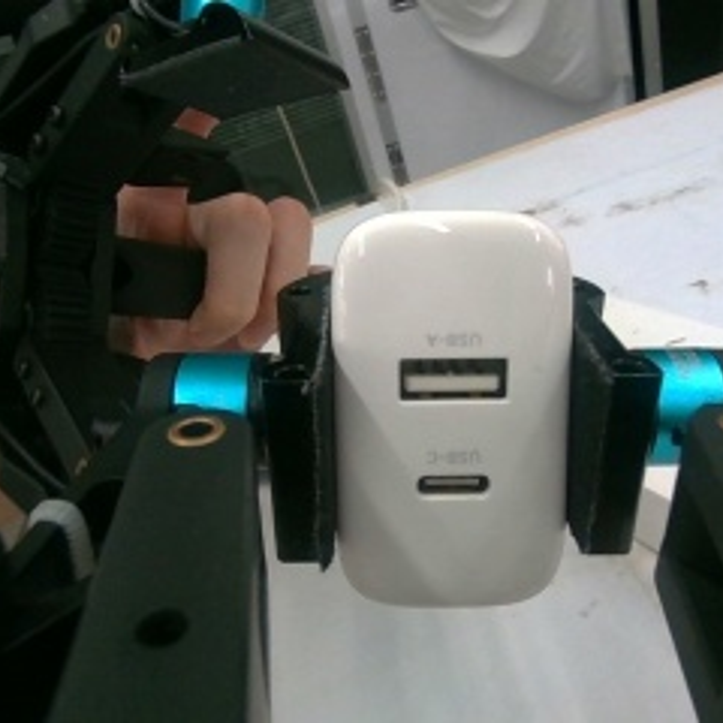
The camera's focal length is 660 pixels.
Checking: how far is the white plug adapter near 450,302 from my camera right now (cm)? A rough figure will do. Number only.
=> 9
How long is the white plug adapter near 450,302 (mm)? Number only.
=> 58
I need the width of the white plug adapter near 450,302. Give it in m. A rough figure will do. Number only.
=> 0.03
